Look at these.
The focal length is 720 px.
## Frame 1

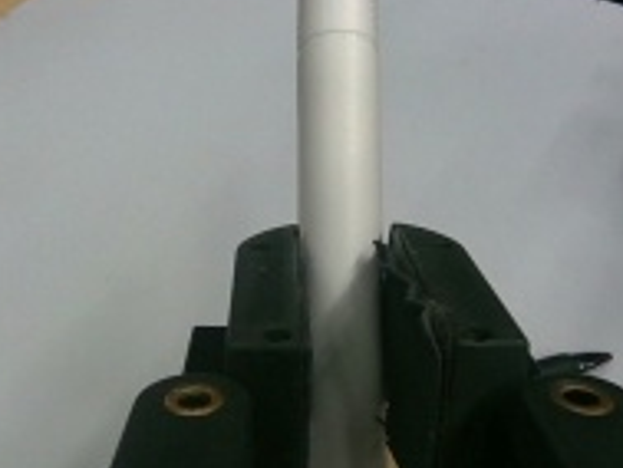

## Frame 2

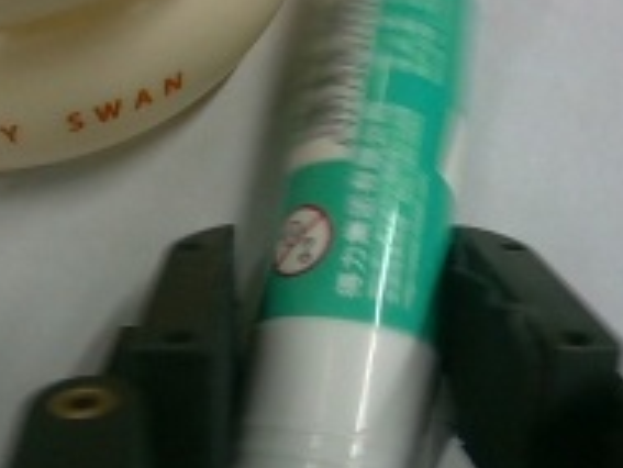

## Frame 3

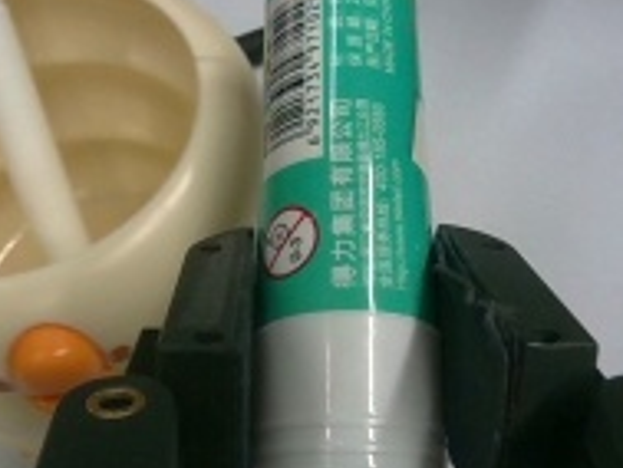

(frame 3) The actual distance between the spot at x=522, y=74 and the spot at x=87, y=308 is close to 20.8 cm.
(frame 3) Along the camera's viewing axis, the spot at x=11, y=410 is 14.0 cm out.
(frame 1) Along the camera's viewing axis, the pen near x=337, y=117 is 9.1 cm out.
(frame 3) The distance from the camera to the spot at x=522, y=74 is 27.7 cm.
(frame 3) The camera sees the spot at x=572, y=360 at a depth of 7.5 cm.
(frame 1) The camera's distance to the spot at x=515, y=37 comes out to 38.4 cm.
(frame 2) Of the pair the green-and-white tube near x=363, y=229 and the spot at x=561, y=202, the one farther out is the spot at x=561, y=202.
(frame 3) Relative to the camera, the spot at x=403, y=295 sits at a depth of 9.3 cm.
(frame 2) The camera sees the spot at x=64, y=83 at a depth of 9.0 cm.
